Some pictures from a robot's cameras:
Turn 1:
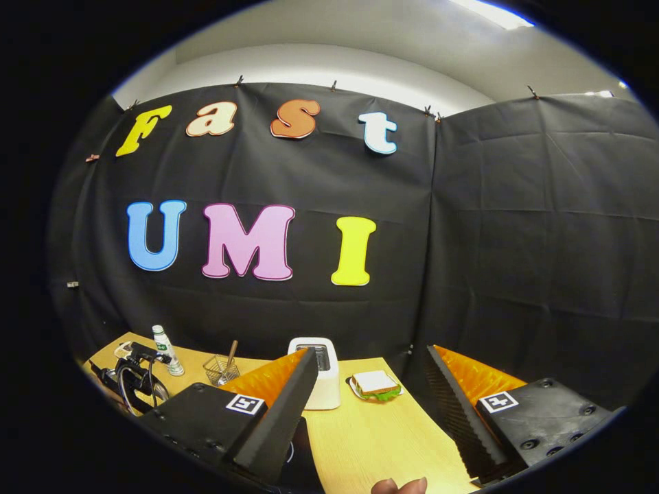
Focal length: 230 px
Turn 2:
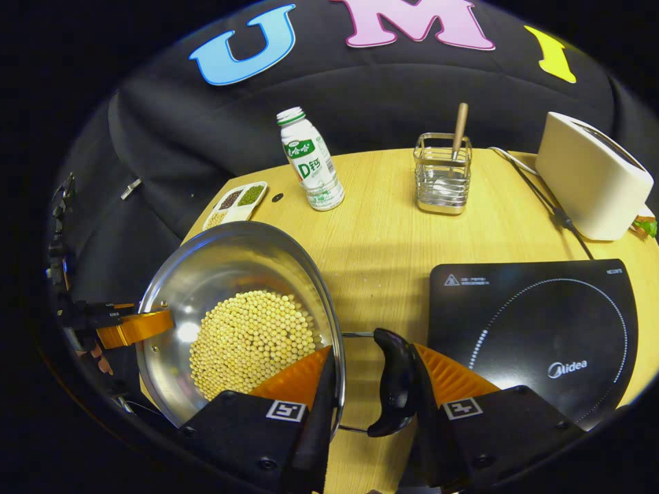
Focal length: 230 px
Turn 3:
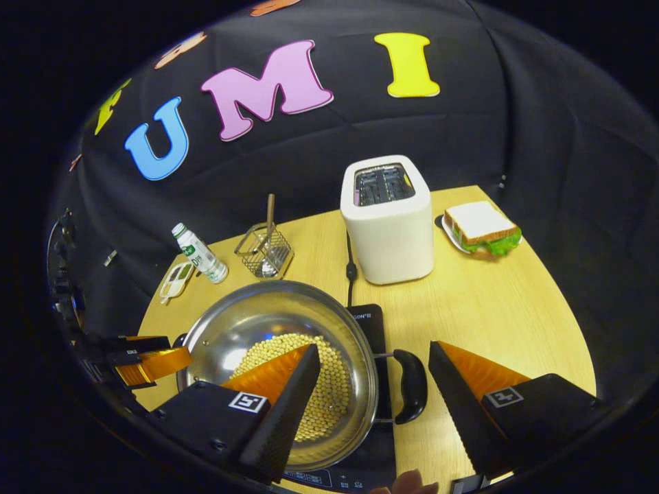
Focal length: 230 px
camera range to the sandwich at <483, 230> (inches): 11.5
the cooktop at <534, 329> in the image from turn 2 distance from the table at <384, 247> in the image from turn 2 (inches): 8.6
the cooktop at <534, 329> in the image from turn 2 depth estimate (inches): 4.5
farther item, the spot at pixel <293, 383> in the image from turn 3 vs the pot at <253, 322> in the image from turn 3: pot at <253, 322> in the image from turn 3
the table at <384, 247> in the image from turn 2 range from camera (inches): 11.5
